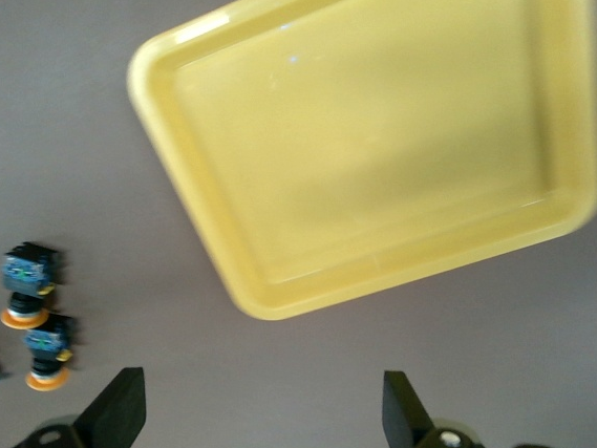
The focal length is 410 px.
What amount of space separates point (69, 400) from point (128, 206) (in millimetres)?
275

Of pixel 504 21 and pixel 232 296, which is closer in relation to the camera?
pixel 504 21

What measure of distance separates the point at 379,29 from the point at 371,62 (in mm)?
24

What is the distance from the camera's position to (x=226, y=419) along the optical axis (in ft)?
1.598

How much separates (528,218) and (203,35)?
0.317 metres

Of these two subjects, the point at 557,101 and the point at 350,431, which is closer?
the point at 557,101

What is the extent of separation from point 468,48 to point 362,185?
0.137 metres

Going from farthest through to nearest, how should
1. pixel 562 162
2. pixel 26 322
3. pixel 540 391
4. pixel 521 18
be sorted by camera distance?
pixel 540 391 > pixel 26 322 > pixel 562 162 > pixel 521 18

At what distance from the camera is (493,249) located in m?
0.360

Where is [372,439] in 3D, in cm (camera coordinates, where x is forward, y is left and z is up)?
(50.1, -9.3, -26.9)

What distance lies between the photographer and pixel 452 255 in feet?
1.194

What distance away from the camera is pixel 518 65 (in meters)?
0.329

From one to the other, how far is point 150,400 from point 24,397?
152 millimetres

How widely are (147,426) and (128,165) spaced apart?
0.333m

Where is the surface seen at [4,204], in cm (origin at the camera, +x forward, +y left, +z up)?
(37.5, 27.6, 1.9)

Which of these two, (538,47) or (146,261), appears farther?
(146,261)

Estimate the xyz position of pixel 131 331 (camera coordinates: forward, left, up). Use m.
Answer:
(0.434, 0.181, -0.116)

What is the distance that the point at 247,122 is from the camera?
34.5 cm

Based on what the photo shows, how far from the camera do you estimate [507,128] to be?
349 millimetres

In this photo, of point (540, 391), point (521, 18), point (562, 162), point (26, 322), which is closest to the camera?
point (521, 18)

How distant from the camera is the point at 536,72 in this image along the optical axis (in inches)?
13.03

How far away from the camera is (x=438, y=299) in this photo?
1.369 ft

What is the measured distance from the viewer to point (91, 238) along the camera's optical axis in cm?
39.0
